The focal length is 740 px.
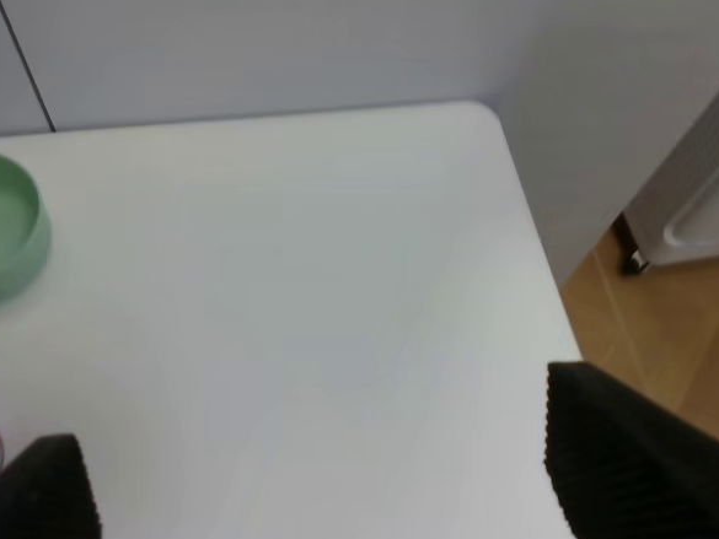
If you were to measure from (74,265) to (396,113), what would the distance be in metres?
0.284

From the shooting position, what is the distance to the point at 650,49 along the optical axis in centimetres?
61.6

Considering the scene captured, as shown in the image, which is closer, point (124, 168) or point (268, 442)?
point (268, 442)

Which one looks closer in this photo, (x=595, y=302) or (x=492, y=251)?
(x=492, y=251)

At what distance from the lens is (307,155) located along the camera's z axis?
1.958 ft

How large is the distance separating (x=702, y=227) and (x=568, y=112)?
684 mm

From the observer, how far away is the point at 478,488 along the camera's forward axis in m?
0.463

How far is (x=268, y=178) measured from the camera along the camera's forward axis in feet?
1.911

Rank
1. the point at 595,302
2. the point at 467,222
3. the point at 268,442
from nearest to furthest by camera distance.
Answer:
1. the point at 268,442
2. the point at 467,222
3. the point at 595,302

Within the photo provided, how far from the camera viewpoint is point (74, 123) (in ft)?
1.944

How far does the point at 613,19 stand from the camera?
576 millimetres

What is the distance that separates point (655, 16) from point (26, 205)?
49.7 centimetres

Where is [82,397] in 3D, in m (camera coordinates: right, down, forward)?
(-0.179, 0.083, 0.482)

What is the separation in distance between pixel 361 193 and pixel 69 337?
0.237m

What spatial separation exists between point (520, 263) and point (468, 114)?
0.150 metres

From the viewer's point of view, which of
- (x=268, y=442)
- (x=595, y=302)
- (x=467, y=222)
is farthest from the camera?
(x=595, y=302)

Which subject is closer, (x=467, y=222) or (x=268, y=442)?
(x=268, y=442)

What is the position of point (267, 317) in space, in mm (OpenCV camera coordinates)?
(-65, 34, 519)

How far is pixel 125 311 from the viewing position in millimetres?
516

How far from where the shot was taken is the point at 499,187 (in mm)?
590

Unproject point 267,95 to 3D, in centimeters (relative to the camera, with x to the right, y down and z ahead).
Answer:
(-7.4, -14.0, 59.6)

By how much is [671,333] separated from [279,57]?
3.673ft

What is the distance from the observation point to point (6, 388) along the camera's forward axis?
0.483m
